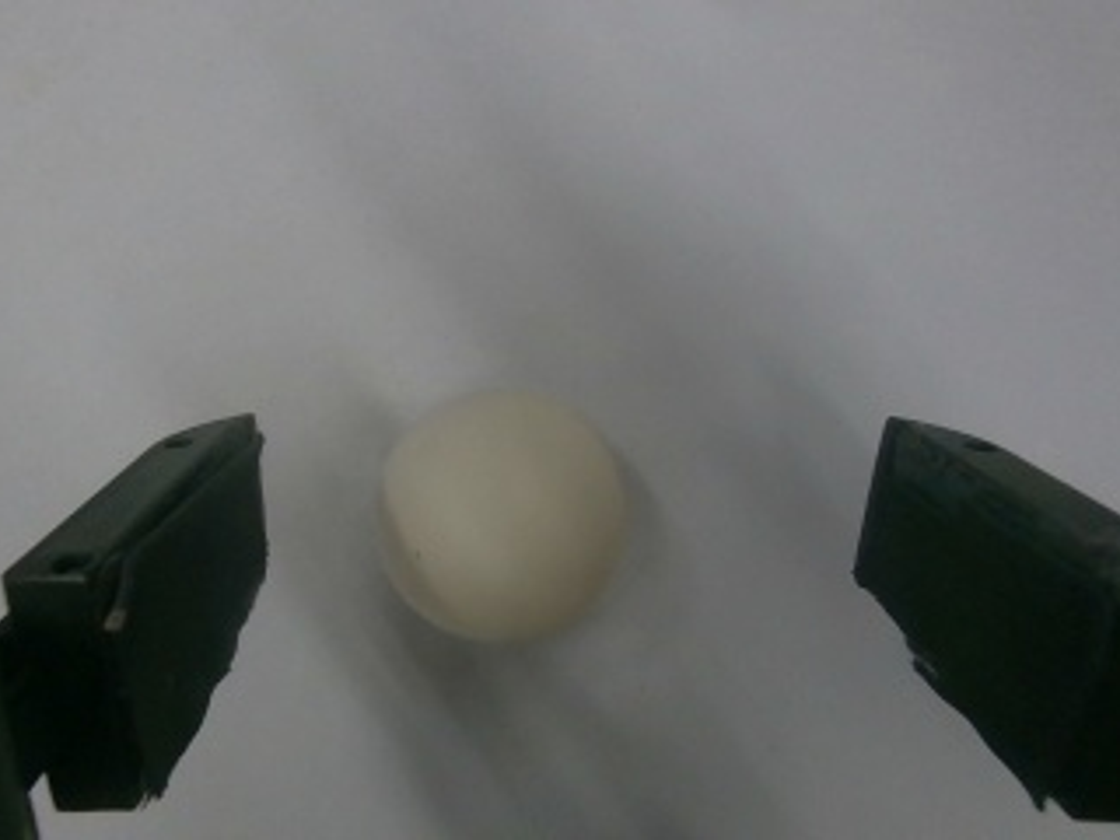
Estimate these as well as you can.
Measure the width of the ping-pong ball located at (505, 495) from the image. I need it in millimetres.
~36 mm
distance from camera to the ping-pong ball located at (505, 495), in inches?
~4.2 in
